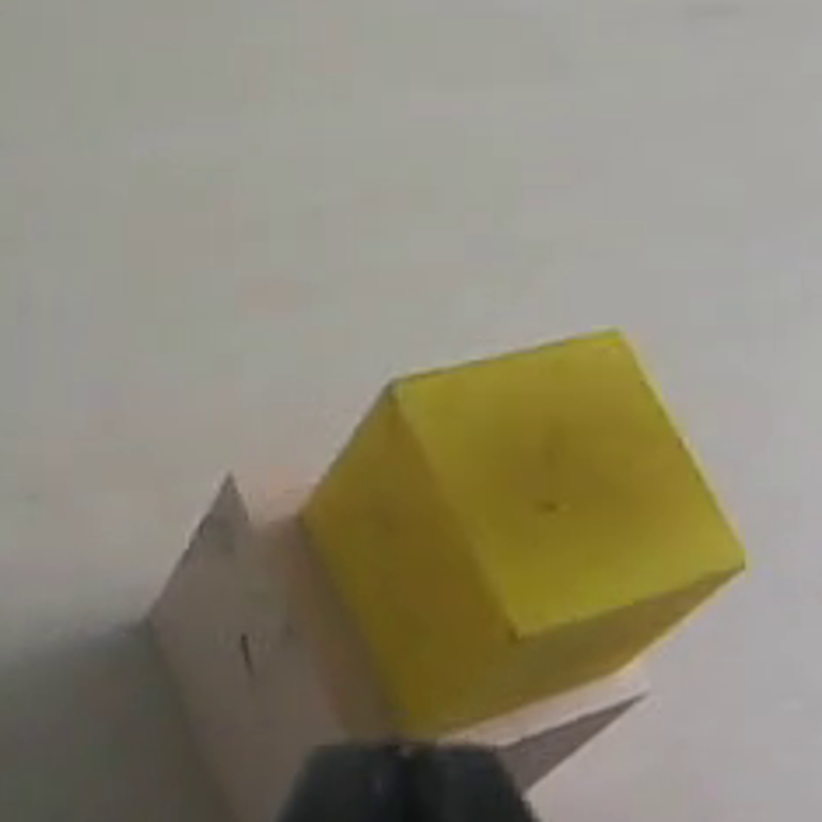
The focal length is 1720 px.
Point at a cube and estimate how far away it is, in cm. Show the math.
Pixel: (515, 526)
Opposite edges: (345, 602), (683, 442)
Apparent size = √((683 − 345)² + (602 − 442)²) = 374 px
Physical size ≈ 8.1 cm
Depth = focal length × physical size / apparent size = 1720 × 8.1 / 374 = 37.3 cm
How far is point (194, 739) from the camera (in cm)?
44.2
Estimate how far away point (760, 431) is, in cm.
57.0
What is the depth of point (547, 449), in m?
0.354
